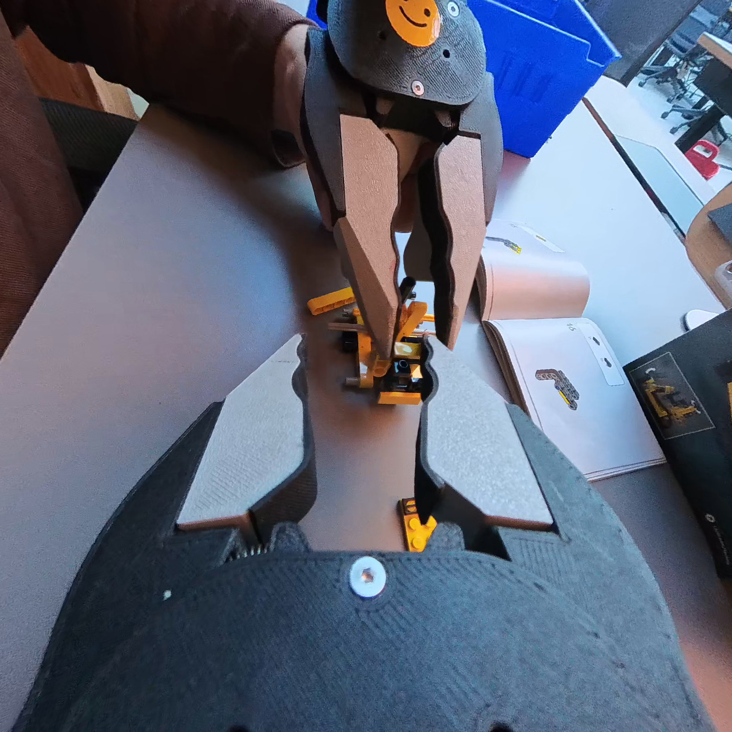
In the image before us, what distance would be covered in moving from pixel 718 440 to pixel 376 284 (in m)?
0.23

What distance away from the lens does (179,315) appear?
0.18 metres

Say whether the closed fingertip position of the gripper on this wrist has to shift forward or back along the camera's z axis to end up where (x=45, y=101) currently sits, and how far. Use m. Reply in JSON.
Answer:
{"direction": "forward", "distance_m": 0.134}

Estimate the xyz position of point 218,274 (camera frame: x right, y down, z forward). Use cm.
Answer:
(-9.4, -5.8, 19.5)

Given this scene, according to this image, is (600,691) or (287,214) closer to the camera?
(600,691)

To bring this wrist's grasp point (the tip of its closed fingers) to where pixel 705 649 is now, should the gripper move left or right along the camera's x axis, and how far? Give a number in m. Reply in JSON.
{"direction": "right", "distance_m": 0.179}

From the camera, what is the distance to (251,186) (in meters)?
0.24

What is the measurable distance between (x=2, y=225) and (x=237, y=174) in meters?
0.14

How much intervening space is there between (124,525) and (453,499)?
0.07 m

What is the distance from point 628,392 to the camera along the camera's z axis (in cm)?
22.5

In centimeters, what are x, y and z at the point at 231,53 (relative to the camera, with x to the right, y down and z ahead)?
(-8.8, -20.5, 20.2)

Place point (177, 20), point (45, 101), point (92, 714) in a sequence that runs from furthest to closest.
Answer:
point (45, 101)
point (177, 20)
point (92, 714)

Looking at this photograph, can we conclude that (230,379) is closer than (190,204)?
Yes

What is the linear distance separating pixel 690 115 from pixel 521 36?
196.93 inches

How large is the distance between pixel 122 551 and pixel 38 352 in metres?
0.15

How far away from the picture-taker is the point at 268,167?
0.25m

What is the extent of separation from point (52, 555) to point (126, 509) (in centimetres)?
10.0

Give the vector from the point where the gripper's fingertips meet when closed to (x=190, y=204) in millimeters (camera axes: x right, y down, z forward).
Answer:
(-123, -100, 63)

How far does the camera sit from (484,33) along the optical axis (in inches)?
11.06

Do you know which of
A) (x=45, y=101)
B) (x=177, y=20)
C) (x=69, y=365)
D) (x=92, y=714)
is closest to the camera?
(x=92, y=714)

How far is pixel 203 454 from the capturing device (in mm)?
75

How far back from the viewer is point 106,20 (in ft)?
0.68

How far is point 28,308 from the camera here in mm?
167

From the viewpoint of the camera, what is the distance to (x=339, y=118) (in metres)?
0.12

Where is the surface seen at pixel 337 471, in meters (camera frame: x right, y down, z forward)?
(-0.015, 0.054, 0.158)

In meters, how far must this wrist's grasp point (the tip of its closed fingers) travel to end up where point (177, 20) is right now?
0.25

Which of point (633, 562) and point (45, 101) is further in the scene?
point (45, 101)
